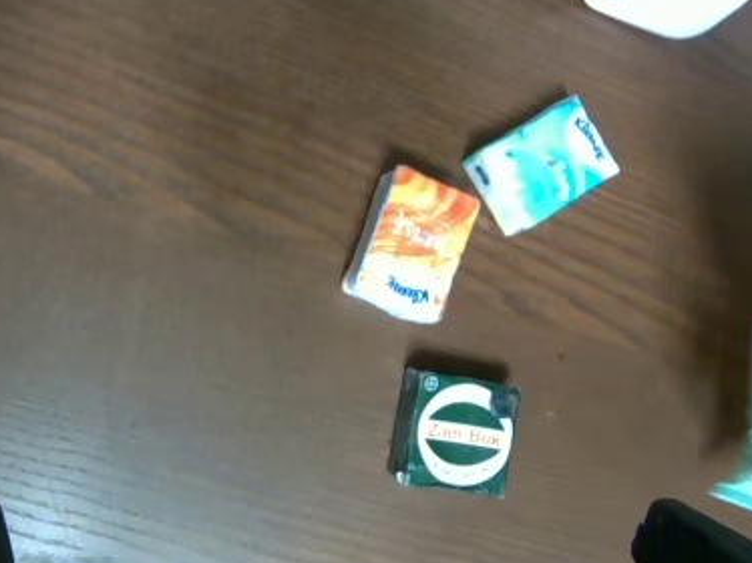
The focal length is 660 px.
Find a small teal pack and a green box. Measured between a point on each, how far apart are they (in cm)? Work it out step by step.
Small teal pack: at (545, 163), depth ≈ 36.8 cm
Green box: at (457, 413), depth ≈ 35.7 cm
Gap in the image plane ≈ 14.8 cm
Depth gap = 36.8 - 35.7 = 1.1 cm
Straight-line distance = √(gap in the image plane² + depth gap²) = √(14.8² + 1.1²) = 14.8 cm
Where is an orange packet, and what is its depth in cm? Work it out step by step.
Position in the image: (421, 222)
Edge pixels: (387, 311), (435, 181)
Size in the image = √((435 - 387)² + (311 - 181)²) = 139 px
Physical size ≈ 7.5 cm
Distance from the camera = focal length × physical size / size in the image = 660 × 7.5 / 139 = 35.6 cm
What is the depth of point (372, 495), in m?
0.371
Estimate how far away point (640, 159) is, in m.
0.416
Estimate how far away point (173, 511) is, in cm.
34.7
